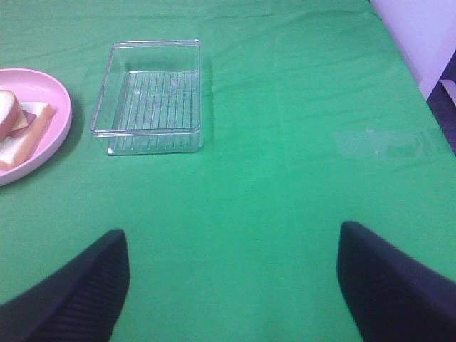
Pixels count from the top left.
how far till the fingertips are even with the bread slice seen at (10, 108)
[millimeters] 337 mm
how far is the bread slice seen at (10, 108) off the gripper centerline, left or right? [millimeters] 259 mm left
